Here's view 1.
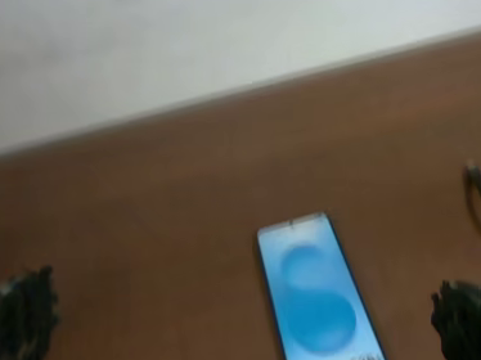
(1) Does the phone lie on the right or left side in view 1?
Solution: Right
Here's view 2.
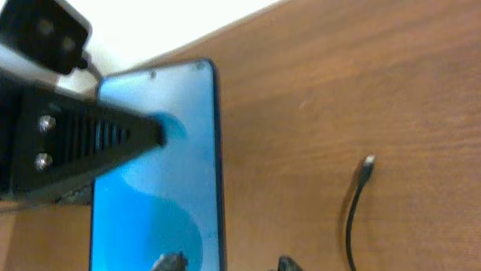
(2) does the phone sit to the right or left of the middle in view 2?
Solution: Left
